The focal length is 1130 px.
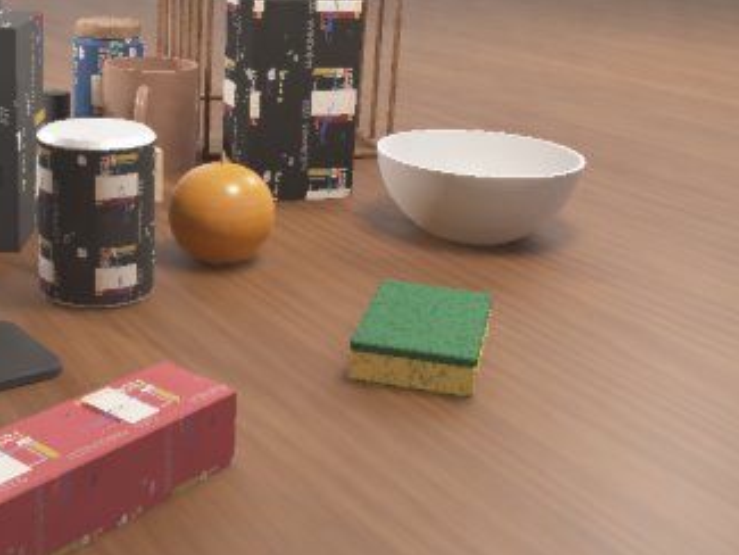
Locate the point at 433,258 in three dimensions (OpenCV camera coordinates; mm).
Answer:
(47, -15, 848)

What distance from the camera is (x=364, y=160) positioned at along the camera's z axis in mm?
1128

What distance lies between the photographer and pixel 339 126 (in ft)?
3.163

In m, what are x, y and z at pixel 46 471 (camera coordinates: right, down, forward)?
(-0.127, 0.076, 0.437)

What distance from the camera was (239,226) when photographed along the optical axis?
0.767m

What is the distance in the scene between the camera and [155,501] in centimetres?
49.1

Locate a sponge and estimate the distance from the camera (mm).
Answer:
(421, 337), 636 mm

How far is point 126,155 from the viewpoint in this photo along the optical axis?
0.670 m

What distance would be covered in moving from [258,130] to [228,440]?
45.5cm

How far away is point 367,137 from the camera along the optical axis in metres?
1.183

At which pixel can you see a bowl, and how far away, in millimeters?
(478, 199), 833 millimeters

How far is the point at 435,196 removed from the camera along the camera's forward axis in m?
0.844

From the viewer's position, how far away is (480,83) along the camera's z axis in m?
1.616
